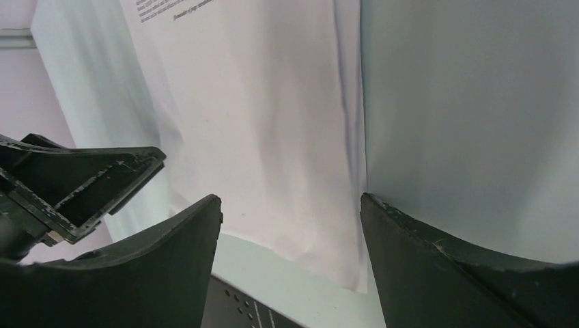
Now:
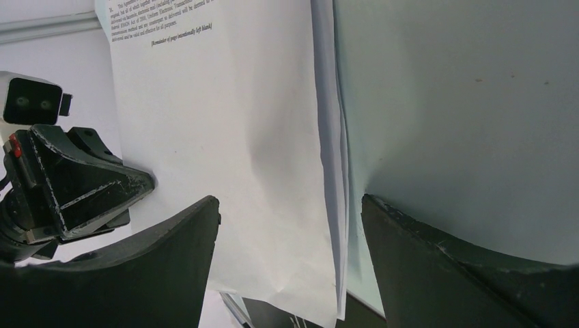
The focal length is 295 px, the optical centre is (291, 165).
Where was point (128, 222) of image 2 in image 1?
hidden
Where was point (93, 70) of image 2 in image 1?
[18, 94]
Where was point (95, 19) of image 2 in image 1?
[28, 37]
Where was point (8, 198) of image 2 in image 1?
out of view
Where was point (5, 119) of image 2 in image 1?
out of view
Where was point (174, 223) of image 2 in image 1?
on the gripper
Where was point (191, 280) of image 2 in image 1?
on the gripper
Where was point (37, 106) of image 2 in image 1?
out of view
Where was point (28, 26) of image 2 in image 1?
out of view
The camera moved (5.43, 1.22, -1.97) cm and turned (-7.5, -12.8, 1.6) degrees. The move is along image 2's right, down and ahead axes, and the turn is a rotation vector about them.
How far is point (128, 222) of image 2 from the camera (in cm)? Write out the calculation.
In image 1: hidden, so can't triangulate
Depth by eye ≈ 27.5 cm
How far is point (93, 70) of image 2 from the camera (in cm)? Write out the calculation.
In image 1: (18, 94)
Lens distortion: small
Without the rotation = (18, 94) rotated by (7.5, 12.8, -1.6) degrees = (112, 72)
Disparity in x = 112 - 93 = 19 px
Pixels from centre = 112 - 291 = -179 px
Depth = (focal length · move right - pixels from centre · move ahead) / disparity = (295 · 5.43 - (-179) · (-1.97)) / 19 = (1601.85 - 352.63) / 19 = 1249.22 / 19 = 65.7 cm
